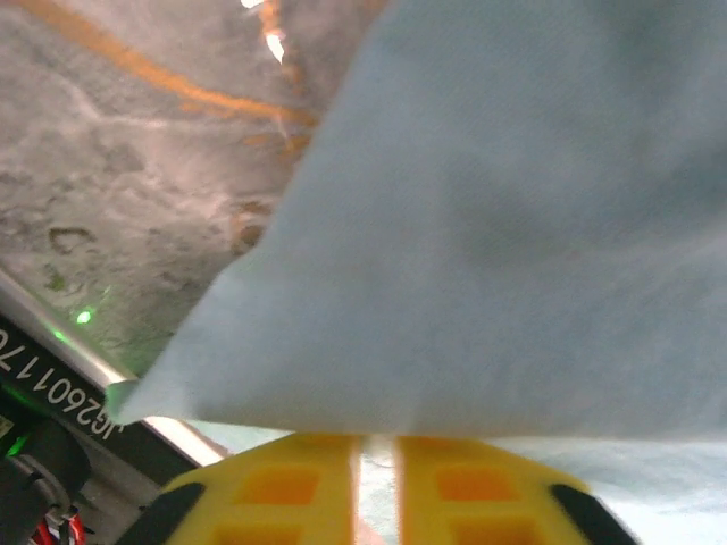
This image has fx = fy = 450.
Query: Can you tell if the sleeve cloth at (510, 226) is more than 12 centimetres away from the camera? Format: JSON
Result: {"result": false}
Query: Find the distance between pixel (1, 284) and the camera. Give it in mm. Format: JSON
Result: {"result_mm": 82}
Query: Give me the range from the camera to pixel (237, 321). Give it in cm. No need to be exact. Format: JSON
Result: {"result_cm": 7}
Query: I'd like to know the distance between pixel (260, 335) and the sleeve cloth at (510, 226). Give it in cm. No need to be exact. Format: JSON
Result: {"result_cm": 4}
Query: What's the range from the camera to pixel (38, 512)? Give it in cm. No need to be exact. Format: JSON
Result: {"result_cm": 10}
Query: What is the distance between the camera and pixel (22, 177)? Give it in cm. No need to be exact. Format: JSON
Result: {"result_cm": 6}
